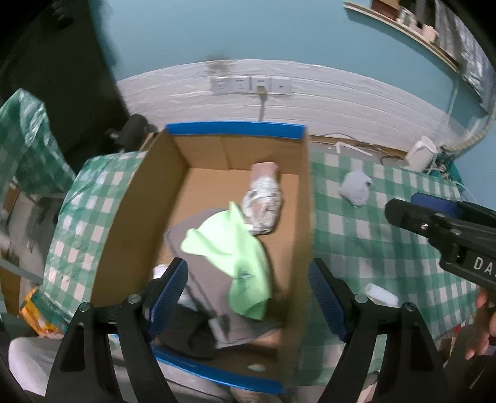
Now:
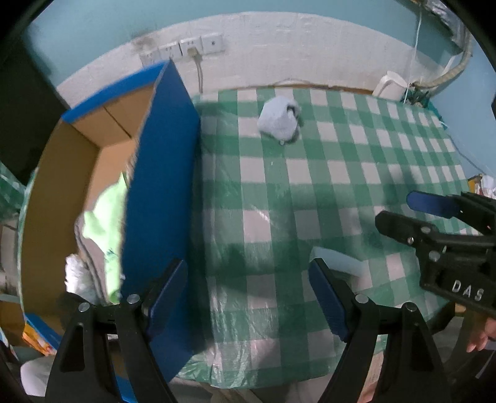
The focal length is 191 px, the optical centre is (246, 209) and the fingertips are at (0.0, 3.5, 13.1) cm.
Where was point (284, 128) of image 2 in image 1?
[360, 198]
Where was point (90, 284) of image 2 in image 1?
[189, 296]
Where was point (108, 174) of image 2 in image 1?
[208, 198]
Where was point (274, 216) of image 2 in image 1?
[348, 259]
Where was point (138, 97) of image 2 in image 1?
[263, 142]
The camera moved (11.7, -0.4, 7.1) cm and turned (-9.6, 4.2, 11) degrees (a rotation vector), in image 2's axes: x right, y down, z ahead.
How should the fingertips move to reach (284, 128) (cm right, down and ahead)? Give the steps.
Match in image 1: (360, 198)
Lens distortion: too large to triangulate
Depth by eye ≈ 21.8 cm
Right of the camera ≈ 4.6 cm
Down from the camera ≈ -10.0 cm
From the fingertips = (right, down, depth) - fingertips = (4.6, -10.0, 21.8) - (0.0, 3.5, 13.1) = (4.6, -13.5, 8.7) cm
Between the fingers? no
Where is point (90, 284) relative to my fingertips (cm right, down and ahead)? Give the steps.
Match in image 1: (189, 296)
Lens distortion: too large to triangulate
Depth by eye ≈ 15.4 cm
Right of the camera ≈ -18.3 cm
Down from the camera ≈ 8.8 cm
From the fingertips = (right, down, depth) - fingertips = (-18.3, 8.8, 15.4) - (0.0, 3.5, 13.1) = (-18.3, 5.3, 2.3) cm
Between the fingers? no
